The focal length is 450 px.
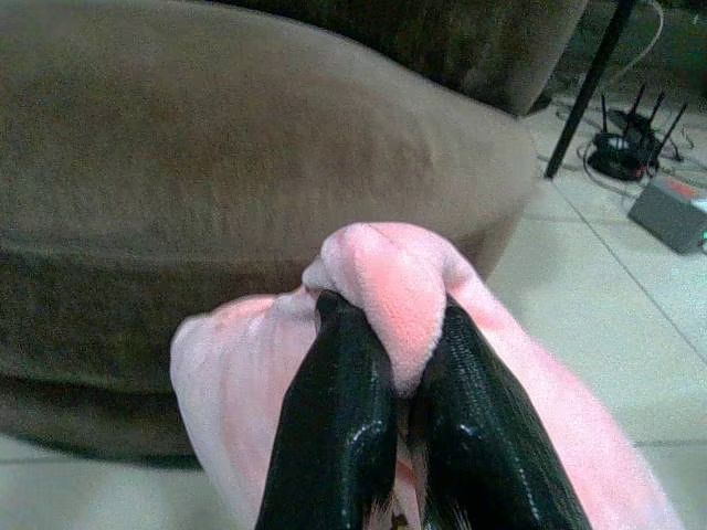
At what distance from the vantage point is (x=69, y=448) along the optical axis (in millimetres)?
513

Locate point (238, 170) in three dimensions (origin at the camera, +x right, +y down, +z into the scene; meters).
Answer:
(-0.072, -0.057, 0.282)

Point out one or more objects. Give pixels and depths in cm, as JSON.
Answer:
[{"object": "pink pillow", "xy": [387, 277], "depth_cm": 7.3}]

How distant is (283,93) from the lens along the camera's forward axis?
1.122 feet

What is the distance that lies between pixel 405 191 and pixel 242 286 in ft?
0.438

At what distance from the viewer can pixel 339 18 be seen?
601 mm

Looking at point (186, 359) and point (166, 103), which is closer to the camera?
point (186, 359)

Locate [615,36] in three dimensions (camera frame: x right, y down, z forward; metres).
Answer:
(0.589, -0.501, 0.988)

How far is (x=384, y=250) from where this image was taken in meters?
0.077

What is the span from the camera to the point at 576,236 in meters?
1.024

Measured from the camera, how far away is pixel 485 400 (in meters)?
0.062

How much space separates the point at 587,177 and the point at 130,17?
1.236 metres

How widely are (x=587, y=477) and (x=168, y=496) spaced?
1.710ft

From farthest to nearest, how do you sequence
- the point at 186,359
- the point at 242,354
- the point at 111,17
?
the point at 111,17 > the point at 186,359 > the point at 242,354

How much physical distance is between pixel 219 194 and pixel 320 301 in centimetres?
20.9

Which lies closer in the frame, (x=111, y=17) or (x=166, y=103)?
(x=166, y=103)

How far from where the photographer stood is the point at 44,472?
49.6 cm

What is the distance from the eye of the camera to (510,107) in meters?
0.477
